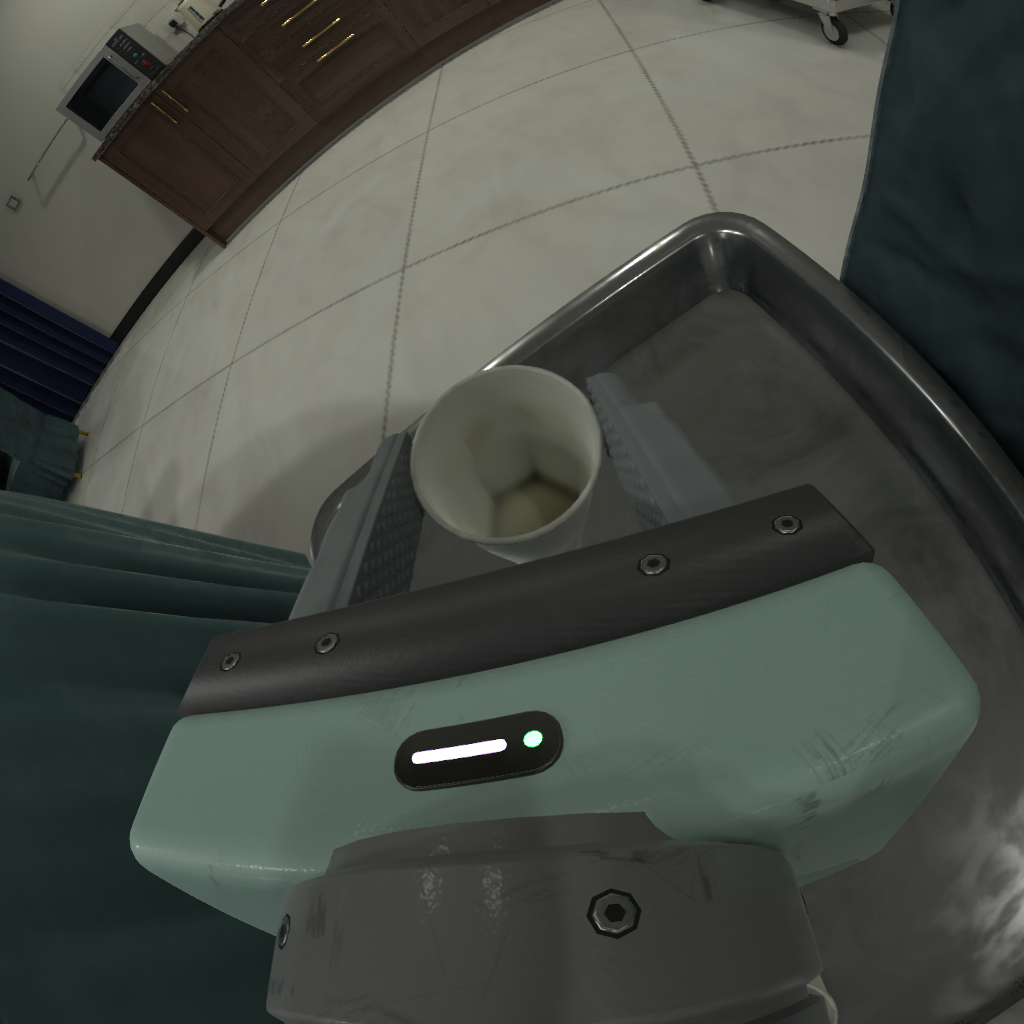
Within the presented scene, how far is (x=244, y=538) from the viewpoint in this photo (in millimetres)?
1256

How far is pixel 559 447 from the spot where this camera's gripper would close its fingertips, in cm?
3.2

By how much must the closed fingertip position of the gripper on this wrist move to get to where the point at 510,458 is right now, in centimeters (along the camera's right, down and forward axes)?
(0.2, 0.6, 3.7)

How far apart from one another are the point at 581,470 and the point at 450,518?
0.058 metres

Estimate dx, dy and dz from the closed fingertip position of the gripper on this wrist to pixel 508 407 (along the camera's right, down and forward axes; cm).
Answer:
(0.1, -1.2, 1.2)

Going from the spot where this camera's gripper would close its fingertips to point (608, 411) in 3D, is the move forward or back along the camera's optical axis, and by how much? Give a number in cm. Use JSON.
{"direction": "back", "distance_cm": 4.0}

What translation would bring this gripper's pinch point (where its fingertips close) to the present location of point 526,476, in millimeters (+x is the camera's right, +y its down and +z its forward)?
(9, 12, 50)

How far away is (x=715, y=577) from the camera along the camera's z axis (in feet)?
0.206

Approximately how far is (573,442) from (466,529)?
0.053 meters

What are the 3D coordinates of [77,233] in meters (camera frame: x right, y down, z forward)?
(-2.625, -1.683, 1.972)

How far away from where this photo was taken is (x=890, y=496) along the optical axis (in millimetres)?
239

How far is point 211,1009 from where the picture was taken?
15.8 cm

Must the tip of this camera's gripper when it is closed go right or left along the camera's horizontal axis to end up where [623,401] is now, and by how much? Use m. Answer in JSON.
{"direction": "right", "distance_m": 0.035}

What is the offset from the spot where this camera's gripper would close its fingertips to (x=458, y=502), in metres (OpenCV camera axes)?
(-0.018, 0.025, 0.018)

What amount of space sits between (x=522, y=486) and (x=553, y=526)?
0.282 ft

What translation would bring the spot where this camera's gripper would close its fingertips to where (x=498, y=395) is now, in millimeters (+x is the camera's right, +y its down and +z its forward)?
(-2, -15, 6)

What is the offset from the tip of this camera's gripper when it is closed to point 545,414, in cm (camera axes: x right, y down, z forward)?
(1.6, -0.9, 1.1)

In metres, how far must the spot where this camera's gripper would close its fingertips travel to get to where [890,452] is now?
0.233

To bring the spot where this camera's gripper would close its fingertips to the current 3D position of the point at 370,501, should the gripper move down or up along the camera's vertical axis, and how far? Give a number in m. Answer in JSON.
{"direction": "down", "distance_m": 0.026}

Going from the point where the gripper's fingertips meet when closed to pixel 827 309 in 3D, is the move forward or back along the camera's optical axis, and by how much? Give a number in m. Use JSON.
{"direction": "forward", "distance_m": 0.061}
